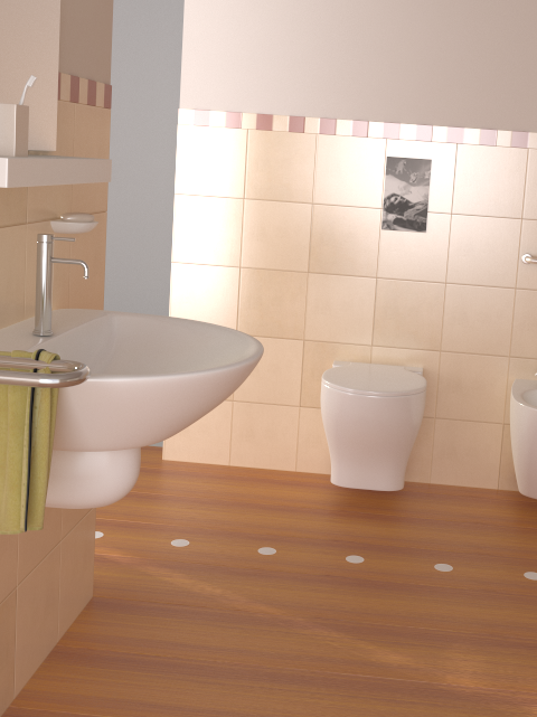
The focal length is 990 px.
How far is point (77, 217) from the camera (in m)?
2.254
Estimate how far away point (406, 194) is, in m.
3.777
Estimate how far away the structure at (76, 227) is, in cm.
226.6
